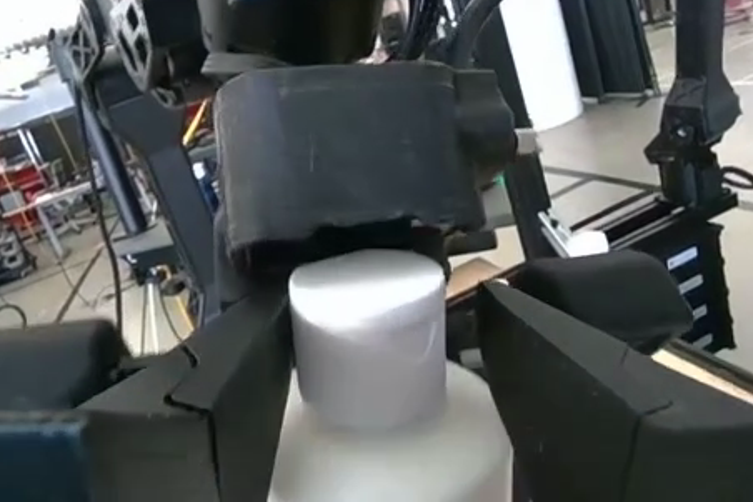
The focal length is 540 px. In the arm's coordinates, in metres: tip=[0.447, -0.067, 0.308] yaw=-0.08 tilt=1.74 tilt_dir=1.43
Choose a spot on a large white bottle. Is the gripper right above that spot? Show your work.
Large white bottle: at (393, 436)
Going straight down, the gripper lands at: (387, 300)
Error right in the picture ≈ -0.007 m
Error up in the picture ≈ -0.017 m
Picture right, in the arm's axes = (cos(yaw), sin(yaw)) = (cos(-0.08), sin(-0.08)) = (0.997, -0.080)
Picture up, in the arm's axes = (-sin(yaw), cos(yaw)) = (0.080, 0.997)
Move = error right × picture right + error up × picture up = -0.007 × (0.997, -0.080) + (-0.017) × (0.080, 0.997) = (-0.008, -0.016) m
Target = tip + move = (0.447, -0.067) + (-0.008, -0.016) = (0.439, -0.083) m
Distance to move = √((-0.008)² + (-0.016)²) = 0.018 m
Lined up (within 0.02 m)? 0.018 < 0.02, so yes
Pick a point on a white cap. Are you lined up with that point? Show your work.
White cap: at (364, 294)
Going straight down, the gripper lands at: (387, 300)
Error right in the picture ≈ -0.003 m
Error up in the picture ≈ -0.015 m
Picture right, in the arm's axes = (cos(yaw), sin(yaw)) = (cos(-0.08), sin(-0.08)) = (0.997, -0.080)
Picture up, in the arm's axes = (-sin(yaw), cos(yaw)) = (0.080, 0.997)
Move = error right × picture right + error up × picture up = -0.003 × (0.997, -0.080) + (-0.015) × (0.080, 0.997) = (-0.004, -0.015) m
Target = tip + move = (0.447, -0.067) + (-0.004, -0.015) = (0.443, -0.082) m
Distance to move = √((-0.004)² + (-0.015)²) = 0.016 m
Lined up (within 0.02 m)? 0.016 < 0.02, so yes
